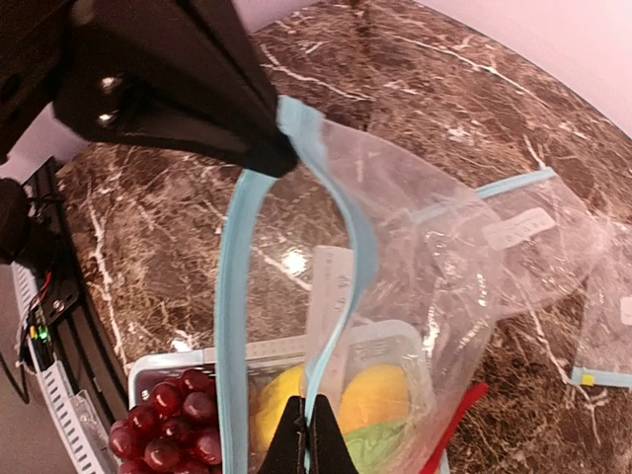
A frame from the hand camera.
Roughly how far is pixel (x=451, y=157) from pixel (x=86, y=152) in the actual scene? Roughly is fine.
About 0.53 m.

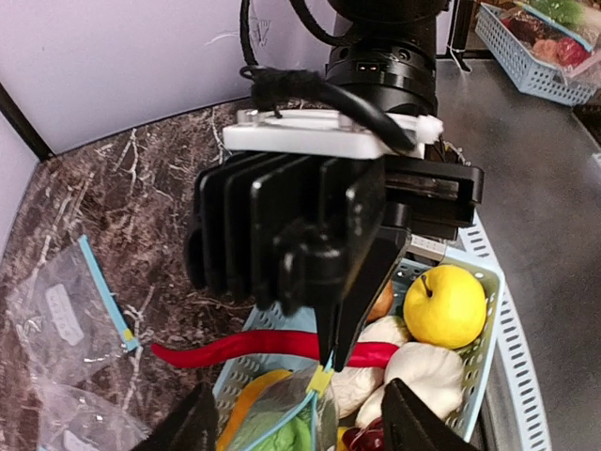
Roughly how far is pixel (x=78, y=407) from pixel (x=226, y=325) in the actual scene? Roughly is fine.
About 0.23 m.

